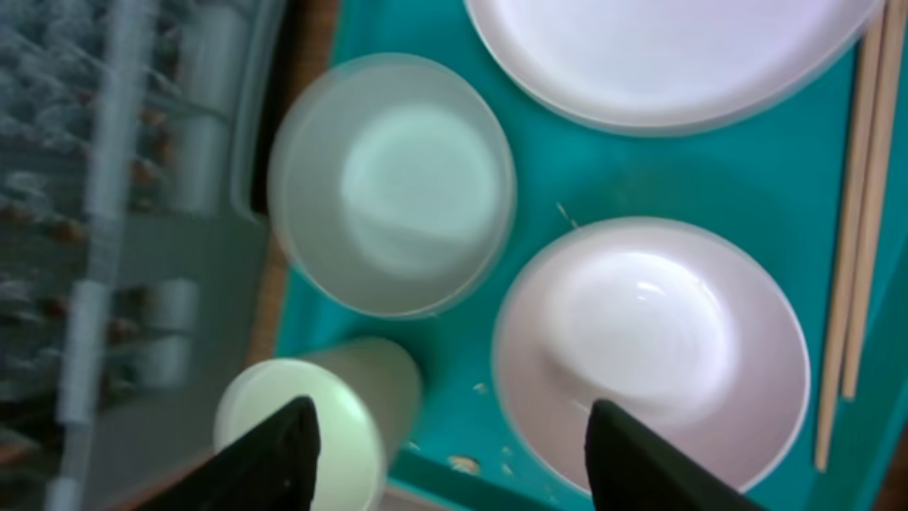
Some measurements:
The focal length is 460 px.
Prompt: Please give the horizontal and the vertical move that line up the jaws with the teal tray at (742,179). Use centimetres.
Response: Right 13.5 centimeters, then up 1.4 centimeters.

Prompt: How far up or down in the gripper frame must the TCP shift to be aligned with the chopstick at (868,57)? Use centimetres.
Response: Up 6.6 centimeters.

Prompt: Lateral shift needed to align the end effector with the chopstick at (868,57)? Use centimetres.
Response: Right 17.7 centimeters.

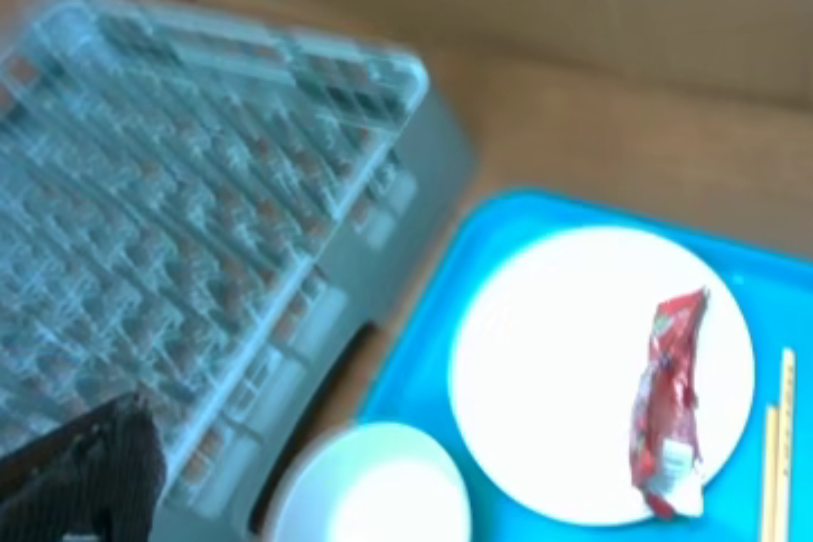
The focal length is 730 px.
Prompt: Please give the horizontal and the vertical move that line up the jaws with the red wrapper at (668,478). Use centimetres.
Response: Right 8.9 centimeters, then down 25.1 centimeters.

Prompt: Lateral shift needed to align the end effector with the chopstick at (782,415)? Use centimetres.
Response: Right 15.6 centimeters.

